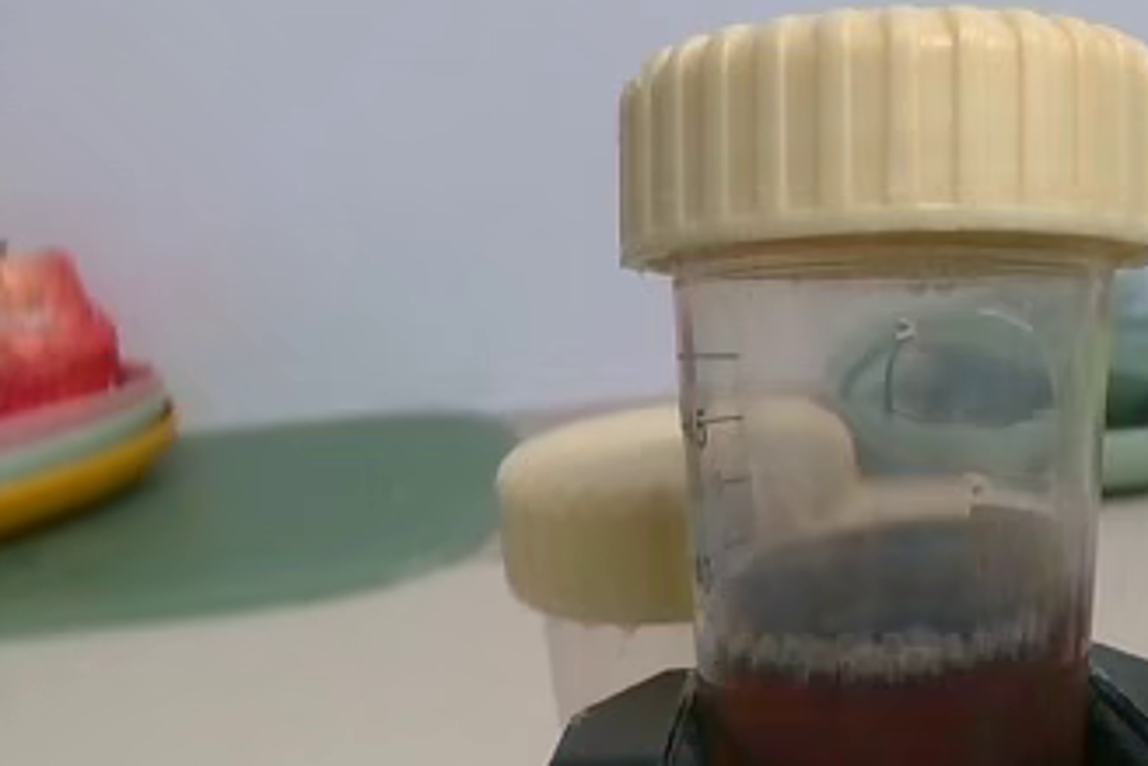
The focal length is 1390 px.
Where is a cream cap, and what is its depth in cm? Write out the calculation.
Location: (904, 120)
Endpoints: (891, 8), (895, 232)
Size in pixels = sqrt((895 - 891)^2 + (232 - 8)^2) = 224 px
True size: about 1.1 cm
Distance = focal length * true size / size in pixels = 1390 * 1.1 / 224 = 6.8 cm
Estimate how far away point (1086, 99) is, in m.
0.07
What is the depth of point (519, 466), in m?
0.13
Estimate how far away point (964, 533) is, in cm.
7.8
